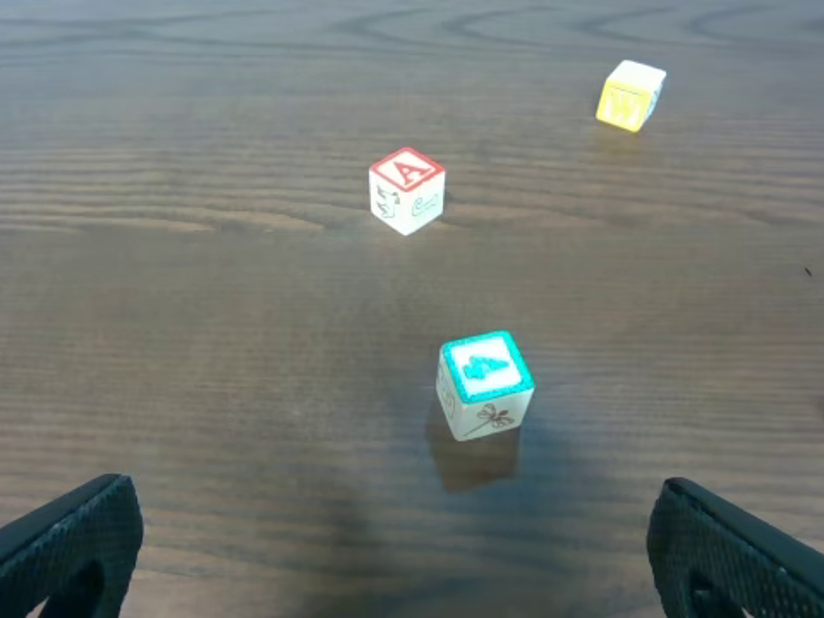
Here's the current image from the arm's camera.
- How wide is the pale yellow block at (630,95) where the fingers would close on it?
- 3.4cm
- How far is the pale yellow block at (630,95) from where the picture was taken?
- 35.3cm
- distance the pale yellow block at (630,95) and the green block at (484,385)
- 24.7cm
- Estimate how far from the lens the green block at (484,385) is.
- 21.1cm
